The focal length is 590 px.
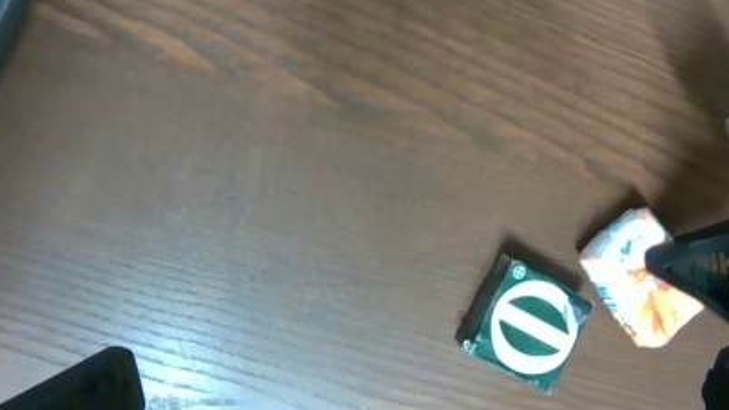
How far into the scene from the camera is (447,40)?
14.35 inches

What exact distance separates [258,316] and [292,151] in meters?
0.099

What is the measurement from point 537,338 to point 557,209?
84mm

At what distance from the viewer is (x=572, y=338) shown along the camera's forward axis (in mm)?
353

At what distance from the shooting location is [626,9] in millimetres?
380

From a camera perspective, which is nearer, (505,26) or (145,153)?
(145,153)

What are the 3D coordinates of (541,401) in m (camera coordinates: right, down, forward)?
(0.115, 0.127, 0.379)

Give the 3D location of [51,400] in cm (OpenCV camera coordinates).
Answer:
(-4.1, 2.6, 8.4)

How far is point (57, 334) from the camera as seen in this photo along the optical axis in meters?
0.341

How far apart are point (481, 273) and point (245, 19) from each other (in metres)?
0.211

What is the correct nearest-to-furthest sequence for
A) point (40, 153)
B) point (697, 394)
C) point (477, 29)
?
point (40, 153) < point (477, 29) < point (697, 394)

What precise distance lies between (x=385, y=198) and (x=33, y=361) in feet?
0.697

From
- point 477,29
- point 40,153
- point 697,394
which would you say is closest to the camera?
point 40,153

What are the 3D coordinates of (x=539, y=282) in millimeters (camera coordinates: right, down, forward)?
(106, 46, 351)

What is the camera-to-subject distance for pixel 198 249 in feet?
1.145

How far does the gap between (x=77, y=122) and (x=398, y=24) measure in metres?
0.192

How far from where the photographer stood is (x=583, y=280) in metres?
0.380

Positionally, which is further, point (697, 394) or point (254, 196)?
point (697, 394)

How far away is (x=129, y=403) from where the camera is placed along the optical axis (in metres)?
0.102

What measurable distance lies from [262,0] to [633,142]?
0.258 m

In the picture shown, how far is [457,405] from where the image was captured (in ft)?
1.219

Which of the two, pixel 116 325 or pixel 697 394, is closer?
pixel 116 325

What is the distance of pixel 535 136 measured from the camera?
1.225ft
